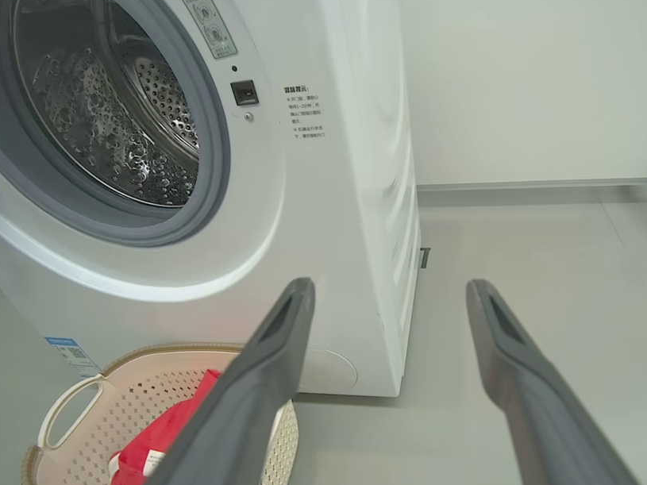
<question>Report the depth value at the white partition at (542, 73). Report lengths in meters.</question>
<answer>About 0.846 meters.</answer>
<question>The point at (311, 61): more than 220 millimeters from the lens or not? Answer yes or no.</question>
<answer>Yes.</answer>
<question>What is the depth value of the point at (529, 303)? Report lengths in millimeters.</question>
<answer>About 721 millimeters.</answer>
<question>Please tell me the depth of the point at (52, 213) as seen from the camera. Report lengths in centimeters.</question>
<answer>About 55.7 centimeters.</answer>
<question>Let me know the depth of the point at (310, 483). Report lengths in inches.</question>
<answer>About 20.4 inches.</answer>
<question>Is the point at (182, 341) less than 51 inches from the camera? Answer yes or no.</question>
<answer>Yes.</answer>
